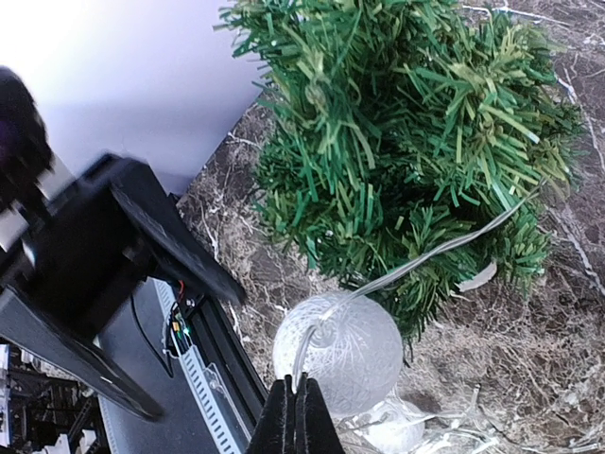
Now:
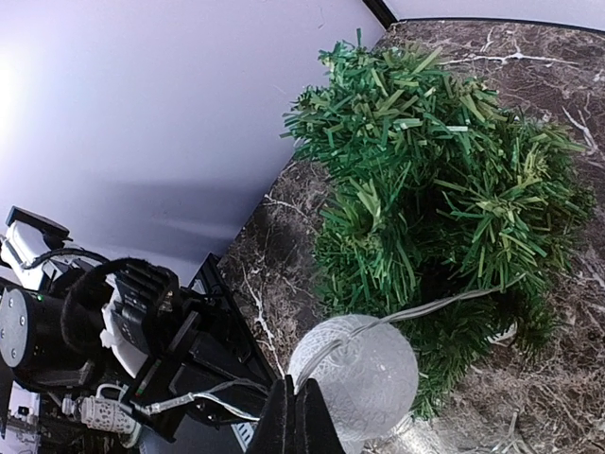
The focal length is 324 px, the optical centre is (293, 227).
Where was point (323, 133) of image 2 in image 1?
[263, 21]
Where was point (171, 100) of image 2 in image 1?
[136, 33]
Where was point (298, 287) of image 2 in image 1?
[254, 226]
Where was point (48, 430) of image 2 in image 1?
[18, 384]
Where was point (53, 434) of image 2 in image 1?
[23, 387]
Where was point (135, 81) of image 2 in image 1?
[100, 13]
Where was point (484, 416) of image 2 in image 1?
[443, 375]
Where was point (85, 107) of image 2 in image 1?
[46, 40]
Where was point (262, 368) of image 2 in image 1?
[215, 311]
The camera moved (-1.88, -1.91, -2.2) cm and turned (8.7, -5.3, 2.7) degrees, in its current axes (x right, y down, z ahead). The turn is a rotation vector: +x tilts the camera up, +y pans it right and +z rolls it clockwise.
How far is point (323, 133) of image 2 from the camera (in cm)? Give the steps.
In image 1: (263, 21)
Lens distortion: too large to triangulate
Depth ≈ 13.8 cm
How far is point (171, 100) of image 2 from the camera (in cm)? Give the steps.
In image 1: (136, 33)
Lens distortion: too large to triangulate
Depth ≈ 56.5 cm
